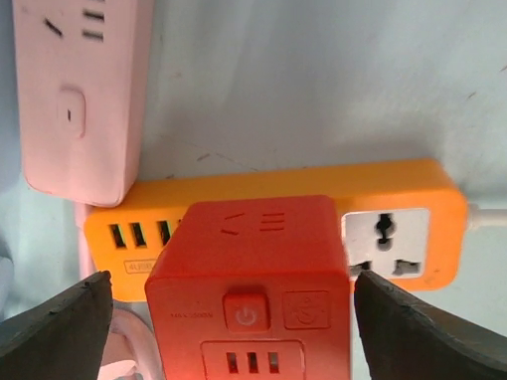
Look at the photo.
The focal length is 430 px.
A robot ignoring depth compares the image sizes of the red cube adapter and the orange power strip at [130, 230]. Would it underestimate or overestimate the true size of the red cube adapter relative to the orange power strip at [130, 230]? overestimate
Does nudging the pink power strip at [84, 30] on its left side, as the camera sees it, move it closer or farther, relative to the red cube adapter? closer
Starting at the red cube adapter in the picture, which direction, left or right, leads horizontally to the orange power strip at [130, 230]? left
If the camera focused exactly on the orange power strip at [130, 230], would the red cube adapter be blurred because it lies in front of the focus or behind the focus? in front of the focus
